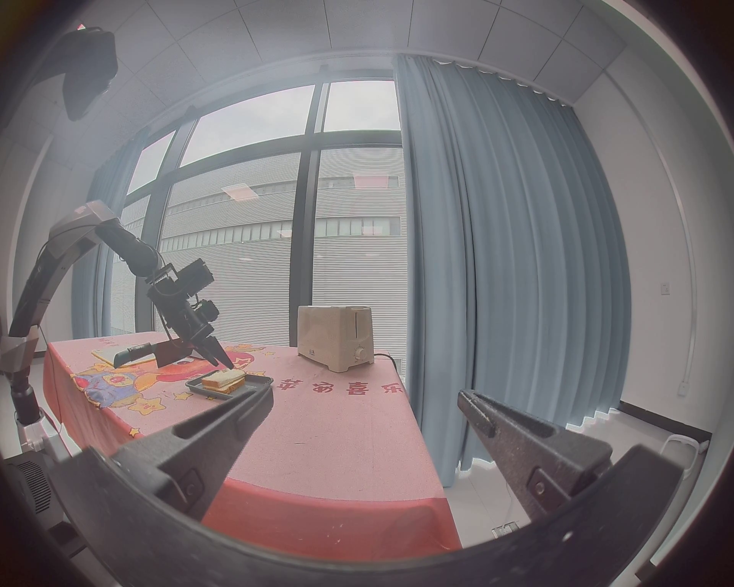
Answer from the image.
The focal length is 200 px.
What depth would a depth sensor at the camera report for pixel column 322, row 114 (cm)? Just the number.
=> 107.3
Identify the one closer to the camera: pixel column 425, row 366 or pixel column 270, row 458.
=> pixel column 270, row 458
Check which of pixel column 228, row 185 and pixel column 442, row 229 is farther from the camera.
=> pixel column 228, row 185
